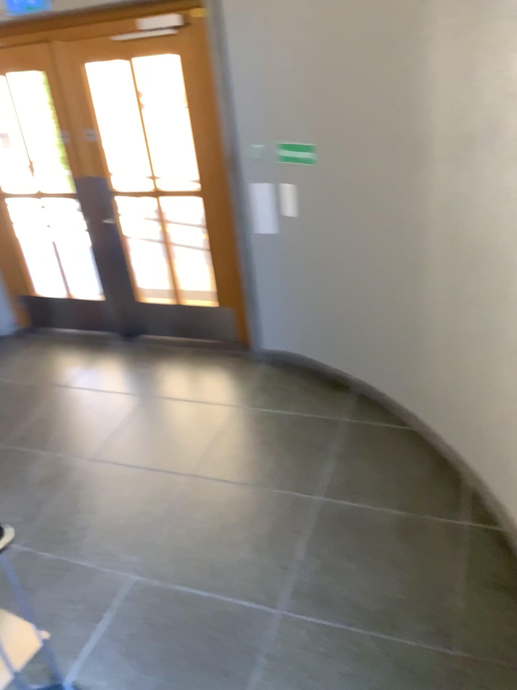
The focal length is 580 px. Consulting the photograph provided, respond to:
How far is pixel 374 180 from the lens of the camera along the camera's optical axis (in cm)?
305

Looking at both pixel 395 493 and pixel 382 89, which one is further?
pixel 395 493

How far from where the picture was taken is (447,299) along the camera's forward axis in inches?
110

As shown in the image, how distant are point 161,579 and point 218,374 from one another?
5.73 ft

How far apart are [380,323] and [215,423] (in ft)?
3.95

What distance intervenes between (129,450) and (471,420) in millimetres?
1980

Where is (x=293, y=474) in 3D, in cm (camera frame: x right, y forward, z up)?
(20, 320, -76)

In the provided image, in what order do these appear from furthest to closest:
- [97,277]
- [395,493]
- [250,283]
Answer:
[97,277] → [250,283] → [395,493]

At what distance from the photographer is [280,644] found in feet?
7.67

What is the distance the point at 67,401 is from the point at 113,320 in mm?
1002

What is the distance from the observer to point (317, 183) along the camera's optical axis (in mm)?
3420

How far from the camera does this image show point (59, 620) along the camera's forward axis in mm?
2547

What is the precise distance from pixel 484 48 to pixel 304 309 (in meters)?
2.08

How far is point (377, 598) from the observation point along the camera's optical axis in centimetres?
247

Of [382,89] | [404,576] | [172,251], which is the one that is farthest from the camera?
[172,251]

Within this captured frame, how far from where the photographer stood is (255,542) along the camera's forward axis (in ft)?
9.22

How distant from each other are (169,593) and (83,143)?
3.10m

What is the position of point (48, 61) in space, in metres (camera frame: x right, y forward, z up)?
(-1.42, 3.92, 1.87)

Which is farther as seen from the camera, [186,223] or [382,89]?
[186,223]

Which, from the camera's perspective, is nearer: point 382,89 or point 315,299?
point 382,89

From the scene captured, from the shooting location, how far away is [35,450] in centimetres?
362

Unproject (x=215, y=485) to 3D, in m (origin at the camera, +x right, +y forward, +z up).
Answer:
(-0.23, 3.19, -0.81)

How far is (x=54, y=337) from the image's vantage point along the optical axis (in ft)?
16.3
